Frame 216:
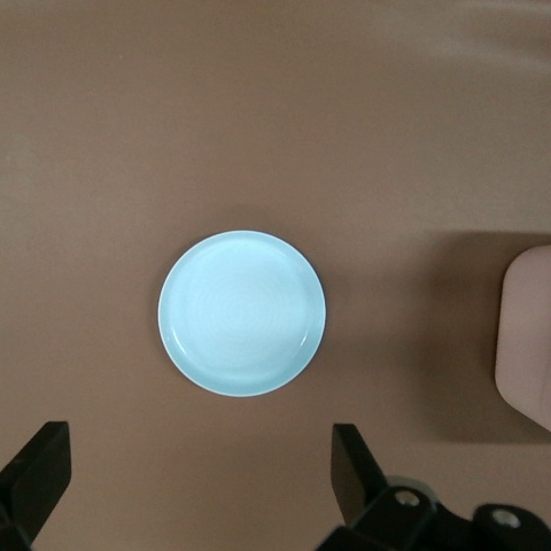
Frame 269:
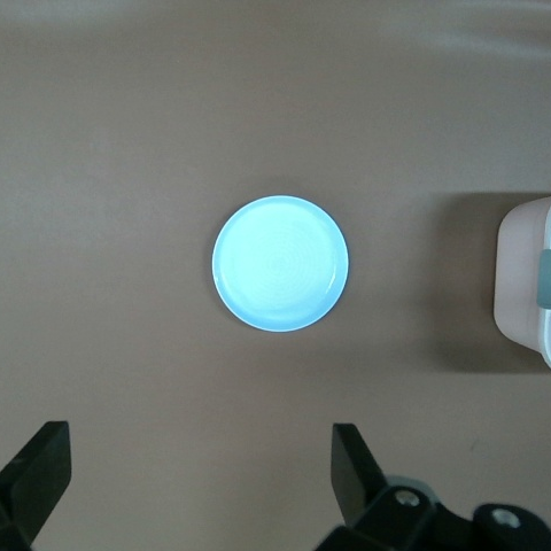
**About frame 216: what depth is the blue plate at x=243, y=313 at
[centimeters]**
~50.8 cm

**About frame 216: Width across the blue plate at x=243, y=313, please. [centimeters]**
~18.7 cm

